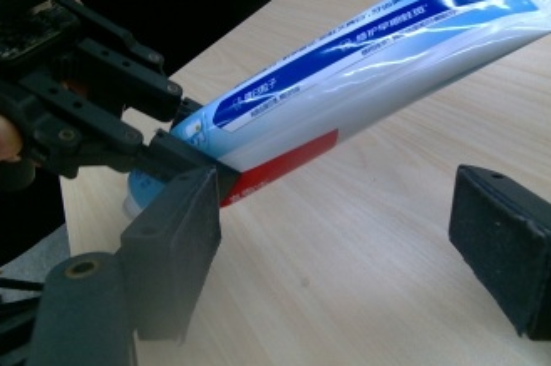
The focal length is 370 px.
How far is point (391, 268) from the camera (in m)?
0.212
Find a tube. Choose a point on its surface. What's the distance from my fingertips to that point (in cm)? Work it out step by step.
Where the fingertips would meet: at (331, 187), depth ≈ 11.2 cm
Tube: at (384, 59), depth ≈ 13.7 cm
Forward = object depth - fingertip depth = 13.7 - 11.2 = 2.5 cm
Right of the fingertips ≈ 2.2 cm
Down from the fingertips ≈ -4.7 cm
Distance = sqrt(forward^2 + right^2 + down^2) = sqrt(2.5^2 + 2.2^2 + (-4.7)^2) = 5.8 cm
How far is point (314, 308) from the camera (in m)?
0.214
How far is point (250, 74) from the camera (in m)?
0.434
